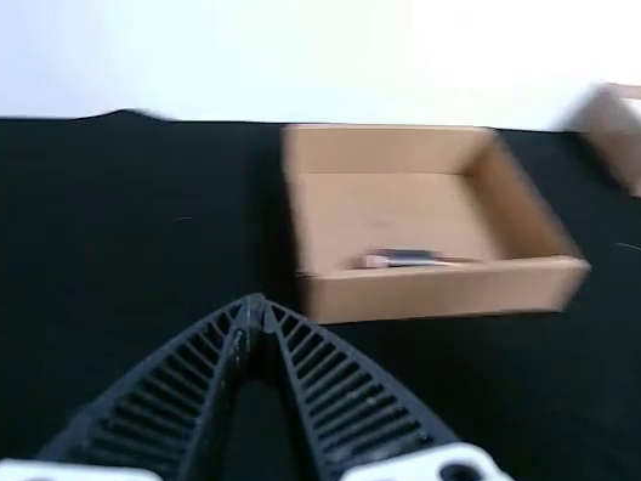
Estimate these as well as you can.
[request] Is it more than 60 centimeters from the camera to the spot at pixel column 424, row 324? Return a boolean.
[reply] false
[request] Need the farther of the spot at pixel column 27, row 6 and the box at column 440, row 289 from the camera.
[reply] spot at pixel column 27, row 6
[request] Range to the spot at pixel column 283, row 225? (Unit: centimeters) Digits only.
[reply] 36.9
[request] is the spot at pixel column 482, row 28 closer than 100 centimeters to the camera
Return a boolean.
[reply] true
